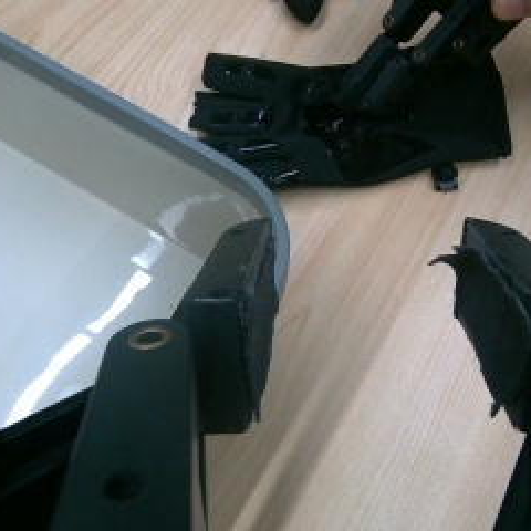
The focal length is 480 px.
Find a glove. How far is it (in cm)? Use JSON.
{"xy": [271, 116], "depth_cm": 27.3}
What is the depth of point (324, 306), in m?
0.25
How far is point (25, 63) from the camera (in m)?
0.18
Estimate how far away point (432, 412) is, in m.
0.23
